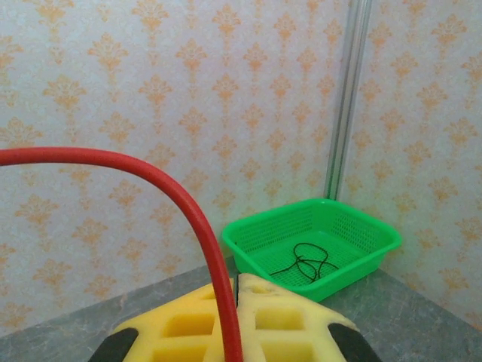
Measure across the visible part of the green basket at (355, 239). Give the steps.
Real span: about 32.2 cm
Edge pixels: (243, 218), (375, 270)
Span in the image = sqrt((375 - 243)^2 + (270 - 218)^2) = 142 px
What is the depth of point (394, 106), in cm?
68.0
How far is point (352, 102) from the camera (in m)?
0.756
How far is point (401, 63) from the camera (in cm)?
65.0
